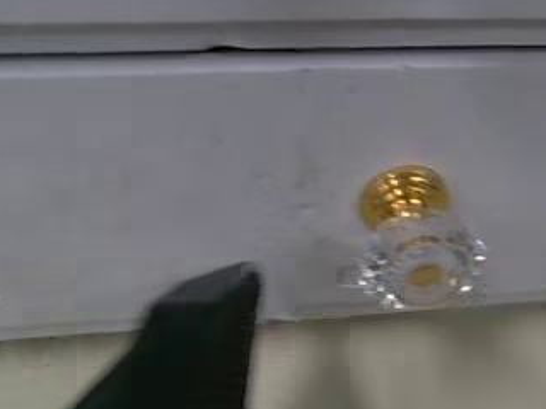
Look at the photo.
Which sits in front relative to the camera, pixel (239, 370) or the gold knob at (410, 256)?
pixel (239, 370)

